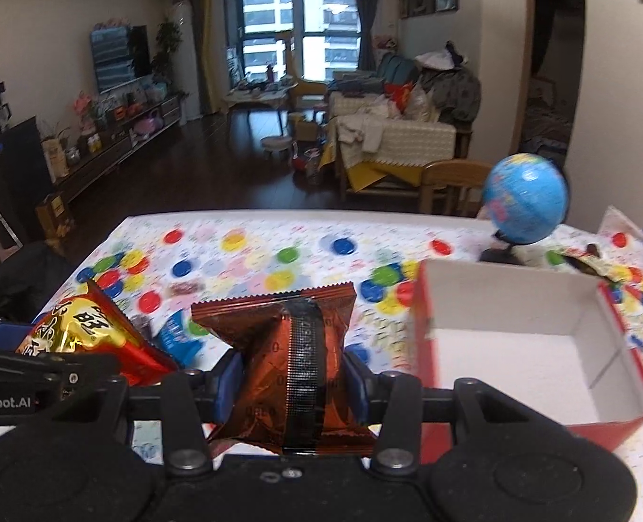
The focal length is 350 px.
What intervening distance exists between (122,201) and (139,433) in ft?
8.242

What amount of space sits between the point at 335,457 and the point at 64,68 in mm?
3460

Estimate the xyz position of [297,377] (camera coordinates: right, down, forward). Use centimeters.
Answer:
(-0.8, 4.0, 11.6)

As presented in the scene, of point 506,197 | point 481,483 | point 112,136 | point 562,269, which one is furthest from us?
point 112,136

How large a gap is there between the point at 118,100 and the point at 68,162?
3.917 feet

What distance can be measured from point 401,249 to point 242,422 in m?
0.515

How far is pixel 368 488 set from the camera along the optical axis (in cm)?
4.9

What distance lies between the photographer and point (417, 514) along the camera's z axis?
4.2 centimetres

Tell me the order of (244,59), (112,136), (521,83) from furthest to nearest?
(244,59)
(112,136)
(521,83)

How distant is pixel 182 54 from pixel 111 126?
5.820 feet

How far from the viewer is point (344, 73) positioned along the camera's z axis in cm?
408.9

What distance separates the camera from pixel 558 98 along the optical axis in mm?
3522

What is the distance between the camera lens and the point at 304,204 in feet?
7.417

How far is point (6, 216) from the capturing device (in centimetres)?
158.4

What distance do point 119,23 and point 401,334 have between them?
4159 millimetres

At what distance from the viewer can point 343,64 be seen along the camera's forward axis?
4.278m

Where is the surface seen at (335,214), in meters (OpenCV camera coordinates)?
(0.028, -0.091, 0.691)

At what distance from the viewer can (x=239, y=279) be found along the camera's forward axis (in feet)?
1.748

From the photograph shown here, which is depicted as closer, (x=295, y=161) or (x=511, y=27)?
(x=511, y=27)

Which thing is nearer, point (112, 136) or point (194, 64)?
point (112, 136)

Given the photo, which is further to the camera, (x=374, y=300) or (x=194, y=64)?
(x=194, y=64)

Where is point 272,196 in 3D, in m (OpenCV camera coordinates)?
(-0.330, -0.441, 2.381)

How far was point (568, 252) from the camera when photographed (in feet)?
1.881
